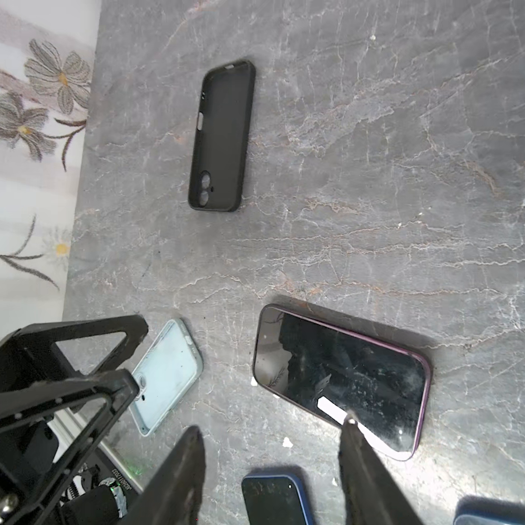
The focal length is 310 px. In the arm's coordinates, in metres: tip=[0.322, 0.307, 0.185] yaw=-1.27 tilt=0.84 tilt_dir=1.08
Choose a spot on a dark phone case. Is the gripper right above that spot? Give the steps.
Dark phone case: pixel (228, 83)
Spot straight below the gripper: (407, 359)
Offset right in the picture ≈ -0.174 m
Offset up in the picture ≈ 0.261 m
Picture right, in the arm's axes = (cos(yaw), sin(yaw)) = (cos(-1.27), sin(-1.27)) = (0.296, -0.955)
Picture up, in the arm's axes = (-sin(yaw), cos(yaw)) = (0.955, 0.296)
Move = offset right × picture right + offset up × picture up = -0.174 × (0.296, -0.955) + 0.261 × (0.955, 0.296) = (0.198, 0.243) m
New position = tip + move = (0.322, 0.307) + (0.198, 0.243) = (0.520, 0.550) m
Distance to move = √(0.198² + 0.243²) = 0.313 m
Lined up (within 0.02 m)? 0.313 ≥ 0.02, so no
